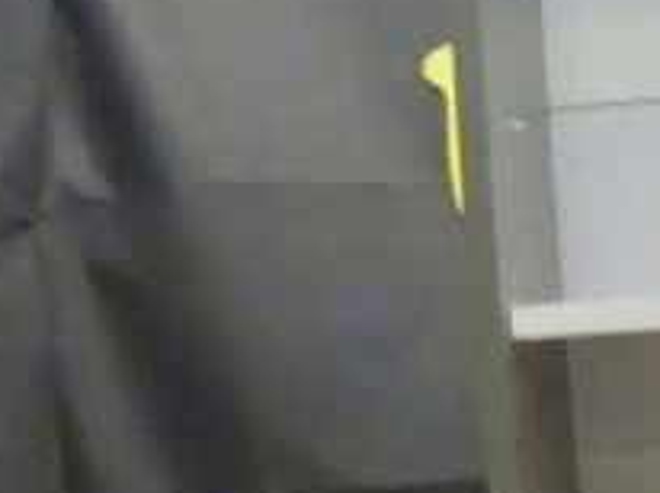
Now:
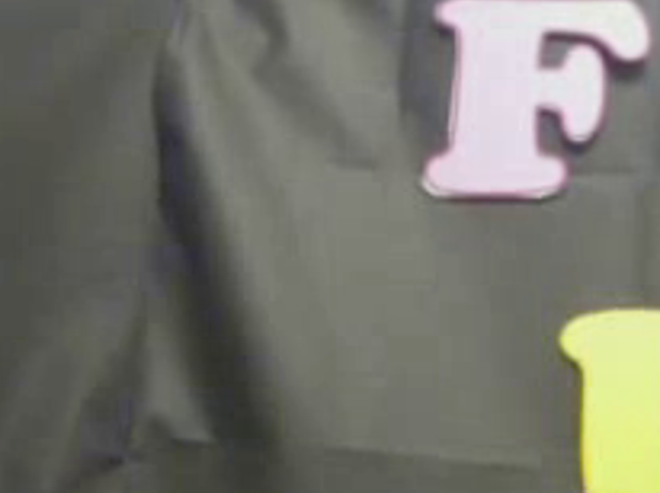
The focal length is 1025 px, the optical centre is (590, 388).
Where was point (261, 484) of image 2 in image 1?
[157, 226]
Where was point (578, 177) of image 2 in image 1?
out of view
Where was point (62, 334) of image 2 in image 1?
out of view
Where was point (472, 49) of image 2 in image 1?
out of view
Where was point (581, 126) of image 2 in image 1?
out of view
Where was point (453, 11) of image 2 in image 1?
out of view
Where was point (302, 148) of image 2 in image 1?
out of view
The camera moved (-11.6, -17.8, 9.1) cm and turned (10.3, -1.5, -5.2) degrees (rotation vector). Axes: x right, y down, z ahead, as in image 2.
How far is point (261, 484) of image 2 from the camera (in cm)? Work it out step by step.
Same point in image 1: (157, 226)
Lens distortion: too large to triangulate
Depth ~ 114.9 cm
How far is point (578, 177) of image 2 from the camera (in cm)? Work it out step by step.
Same point in image 1: out of view, so can't triangulate
Depth ~ 132.0 cm
